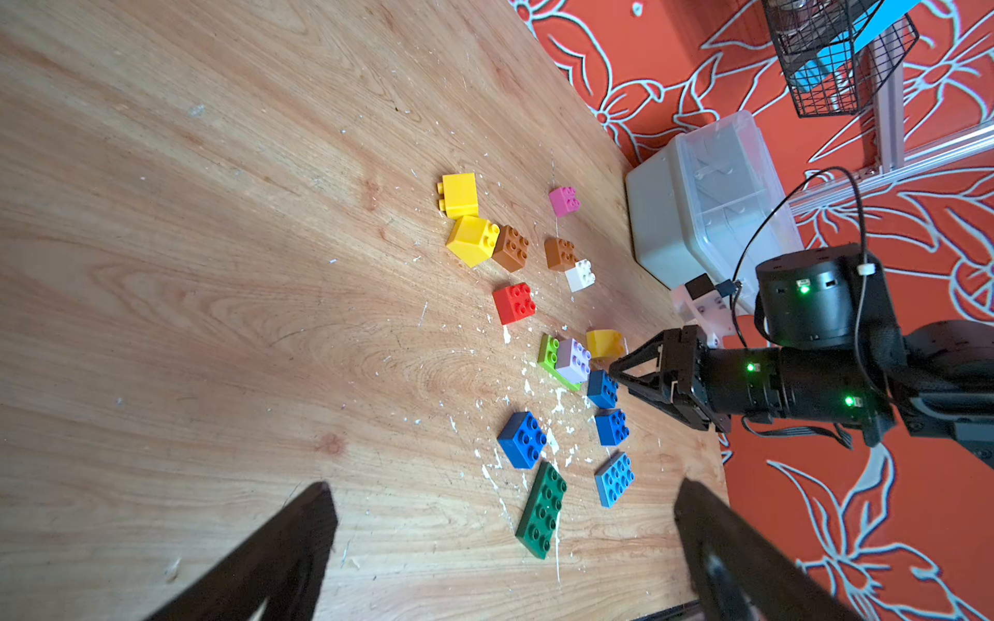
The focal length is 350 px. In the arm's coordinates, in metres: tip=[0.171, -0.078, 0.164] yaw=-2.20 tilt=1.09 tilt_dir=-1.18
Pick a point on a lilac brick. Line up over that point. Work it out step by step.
Lilac brick: at (574, 356)
Spot straight below the gripper: (307, 474)
Gap right in the image ≈ 0.228 m
Gap up in the image ≈ 0.096 m
Image right, in the arm's axes = (cos(yaw), sin(yaw)) = (cos(-2.20), sin(-2.20)) = (-0.589, -0.808)
Image up, in the arm's axes = (-sin(yaw), cos(yaw)) = (0.808, -0.589)
Move = gap right × image right + gap up × image up = 0.228 × (-0.589, -0.808) + 0.096 × (0.808, -0.589) = (-0.057, -0.241) m
Target = tip + move = (0.171, -0.078) + (-0.057, -0.241) = (0.114, -0.319) m
Distance to move = √((-0.057)² + (-0.241)²) = 0.248 m
Lined up before moving (within 0.02 m)? 0.248 ≥ 0.02, so no
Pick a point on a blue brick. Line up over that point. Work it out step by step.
Blue brick: at (522, 441)
Spot straight below the gripper: (307, 474)
Gap right in the image ≈ 0.156 m
Gap up in the image ≈ 0.018 m
Image right, in the arm's axes = (cos(yaw), sin(yaw)) = (cos(-2.20), sin(-2.20)) = (-0.589, -0.808)
Image up, in the arm's axes = (-sin(yaw), cos(yaw)) = (0.808, -0.589)
Move = gap right × image right + gap up × image up = 0.156 × (-0.589, -0.808) + 0.018 × (0.808, -0.589) = (-0.077, -0.137) m
Target = tip + move = (0.171, -0.078) + (-0.077, -0.137) = (0.094, -0.215) m
Distance to move = √((-0.077)² + (-0.137)²) = 0.157 m
Lined up before moving (within 0.02 m)? 0.157 ≥ 0.02, so no
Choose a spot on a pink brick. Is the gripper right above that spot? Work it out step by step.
Pink brick: at (564, 199)
Spot straight below the gripper: (307, 474)
Gap right in the image ≈ 0.245 m
Gap up in the image ≈ 0.295 m
Image right, in the arm's axes = (cos(yaw), sin(yaw)) = (cos(-2.20), sin(-2.20)) = (-0.589, -0.808)
Image up, in the arm's axes = (-sin(yaw), cos(yaw)) = (0.808, -0.589)
Move = gap right × image right + gap up × image up = 0.245 × (-0.589, -0.808) + 0.295 × (0.808, -0.589) = (0.094, -0.372) m
Target = tip + move = (0.171, -0.078) + (0.094, -0.372) = (0.265, -0.450) m
Distance to move = √(0.094² + (-0.372)²) = 0.384 m
Lined up (within 0.02 m)? 0.384 ≥ 0.02, so no
